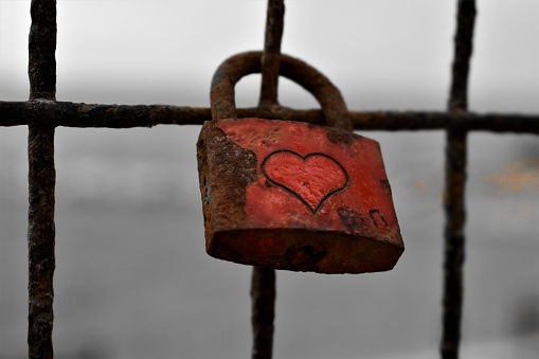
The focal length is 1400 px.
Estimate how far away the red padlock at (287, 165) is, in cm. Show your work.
Edges: (296, 58), (296, 271)
True span ~ 4.7 cm
Span in pixels = 271 - 58 = 213 px
Depth = focal length * true span / span in pixels = 1400 * 4.7 / 213 = 30.9 cm
